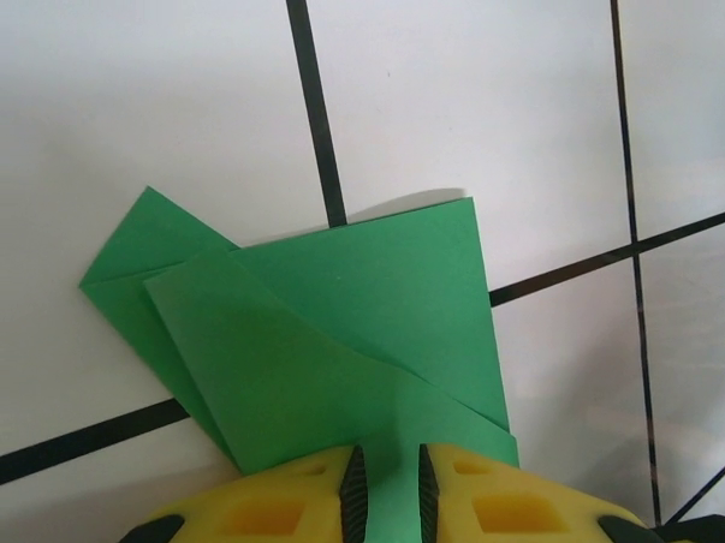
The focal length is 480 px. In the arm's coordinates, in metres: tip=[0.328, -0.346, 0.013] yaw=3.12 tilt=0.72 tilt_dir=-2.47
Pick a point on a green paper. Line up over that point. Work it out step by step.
Green paper: pixel (360, 324)
Spot straight below the gripper: (381, 459)
Gap right in the image ~ -0.006 m
Gap up in the image ~ 0.027 m
Image right, in the arm's axes = (cos(yaw), sin(yaw)) = (cos(3.12), sin(3.12)) = (-1.000, 0.022)
Image up, in the arm's axes = (-sin(yaw), cos(yaw)) = (-0.022, -1.000)
Move = gap right * image right + gap up * image up = -0.006 * (-1.000, 0.022) + 0.027 * (-0.022, -1.000) = (0.005, -0.027) m
Target = tip + move = (0.328, -0.346) + (0.005, -0.027) = (0.333, -0.373) m
Length of the move = sqrt(0.005**2 + (-0.027)**2) = 0.027 m
Lined up before moving (within 0.02 m)? 0.027 >= 0.02, so no
